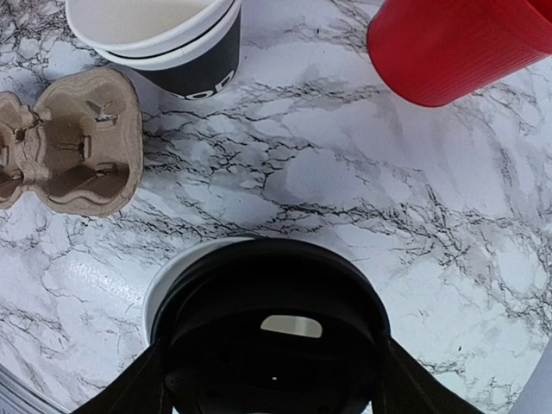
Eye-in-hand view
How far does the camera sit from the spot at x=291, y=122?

Roughly 22.5 centimeters.

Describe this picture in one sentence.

A gripper holds a black lid over a white cup on a marble-patterned surface, with stacked paper cups, a cardboard drink carrier and a red cup nearby.

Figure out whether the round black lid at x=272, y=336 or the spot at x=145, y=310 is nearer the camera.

Going with the round black lid at x=272, y=336.

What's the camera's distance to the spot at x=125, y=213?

Depth: 22.4 centimeters.

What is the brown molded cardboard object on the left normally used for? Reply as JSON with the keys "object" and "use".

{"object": "cardboard cup carrier", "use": "holding drink cups upright while they are carried"}

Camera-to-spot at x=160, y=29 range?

I'd estimate 9.6 centimeters.

